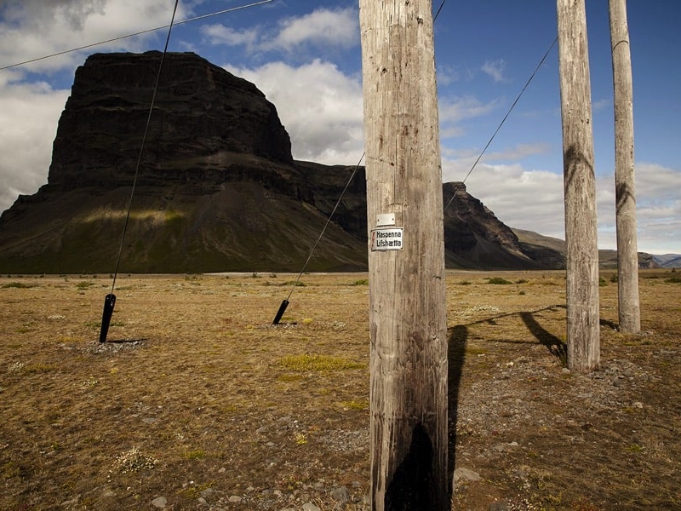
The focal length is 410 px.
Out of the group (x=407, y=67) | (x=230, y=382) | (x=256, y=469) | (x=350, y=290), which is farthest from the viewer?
(x=350, y=290)

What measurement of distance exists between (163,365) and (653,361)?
10.8 metres

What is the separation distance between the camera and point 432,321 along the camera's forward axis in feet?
10.2

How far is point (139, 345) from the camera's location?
12023mm

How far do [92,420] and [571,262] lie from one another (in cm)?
943

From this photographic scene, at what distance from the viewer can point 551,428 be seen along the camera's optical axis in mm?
5869

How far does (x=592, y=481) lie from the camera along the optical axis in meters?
4.51

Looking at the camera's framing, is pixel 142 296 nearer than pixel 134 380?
No

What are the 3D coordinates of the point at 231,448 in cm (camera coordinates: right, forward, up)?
(-147, 542, -258)

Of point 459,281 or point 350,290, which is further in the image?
point 459,281

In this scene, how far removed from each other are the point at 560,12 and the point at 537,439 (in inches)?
338

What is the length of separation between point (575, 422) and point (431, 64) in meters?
5.54

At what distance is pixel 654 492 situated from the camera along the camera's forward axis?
4291 mm

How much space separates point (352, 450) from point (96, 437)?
12.0 feet

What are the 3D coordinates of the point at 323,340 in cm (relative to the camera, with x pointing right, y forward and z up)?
(-57, 1298, -269)

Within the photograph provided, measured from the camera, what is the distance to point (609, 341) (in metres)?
11.0

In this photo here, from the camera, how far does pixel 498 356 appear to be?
401 inches

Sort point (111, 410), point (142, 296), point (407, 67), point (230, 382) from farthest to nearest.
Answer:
point (142, 296), point (230, 382), point (111, 410), point (407, 67)

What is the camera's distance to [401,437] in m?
3.08

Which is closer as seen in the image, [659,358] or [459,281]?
[659,358]

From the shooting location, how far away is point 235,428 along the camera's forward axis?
6.05m

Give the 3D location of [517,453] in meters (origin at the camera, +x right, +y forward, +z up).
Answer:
(2.18, 5.15, -2.44)

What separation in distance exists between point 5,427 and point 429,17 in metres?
7.74
